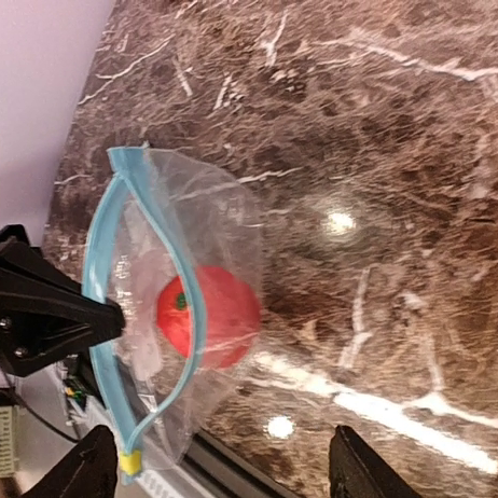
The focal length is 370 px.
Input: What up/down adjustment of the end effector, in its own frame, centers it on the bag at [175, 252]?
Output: 0.03 metres up relative to the gripper axis.
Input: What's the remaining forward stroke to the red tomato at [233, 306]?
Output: I'd say 0.12 metres.
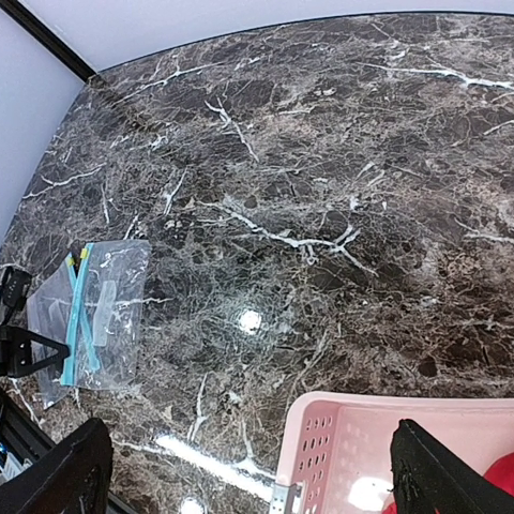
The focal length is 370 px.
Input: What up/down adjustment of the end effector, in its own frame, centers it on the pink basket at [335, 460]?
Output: 0.17 metres down relative to the gripper axis.
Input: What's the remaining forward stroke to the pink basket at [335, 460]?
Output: I'd say 0.10 metres.
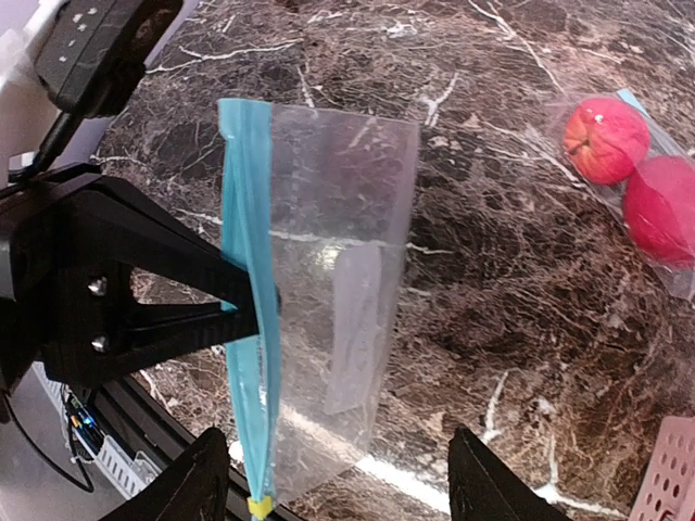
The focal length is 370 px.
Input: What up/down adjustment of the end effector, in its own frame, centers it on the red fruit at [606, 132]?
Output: 0.08 metres up relative to the gripper axis.
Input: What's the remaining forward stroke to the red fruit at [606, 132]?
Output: I'd say 0.15 metres.
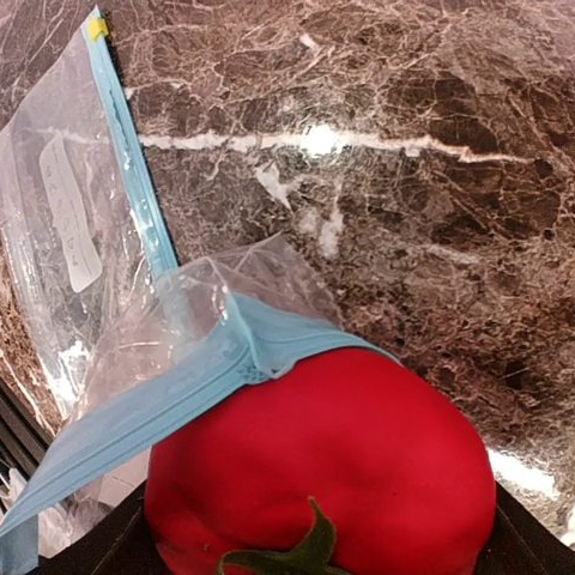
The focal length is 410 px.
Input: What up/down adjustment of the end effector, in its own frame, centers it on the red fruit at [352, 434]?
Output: 0.04 metres up relative to the gripper axis.
